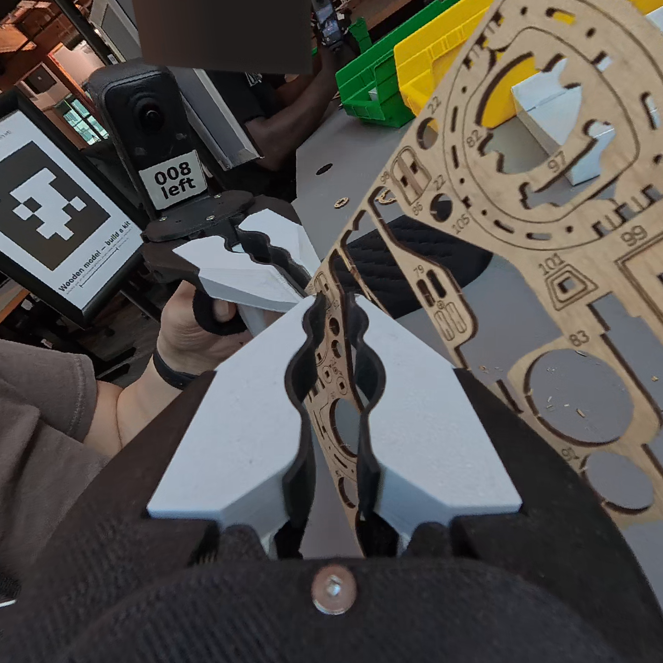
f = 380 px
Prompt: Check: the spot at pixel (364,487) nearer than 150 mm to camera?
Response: Yes.

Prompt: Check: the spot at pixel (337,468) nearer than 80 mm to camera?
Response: No.

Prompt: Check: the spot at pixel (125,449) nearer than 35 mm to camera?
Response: No.

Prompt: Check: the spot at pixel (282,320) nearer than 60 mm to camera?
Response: No.

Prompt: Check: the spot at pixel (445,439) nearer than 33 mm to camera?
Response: No.

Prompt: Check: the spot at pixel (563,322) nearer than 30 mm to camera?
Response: No.

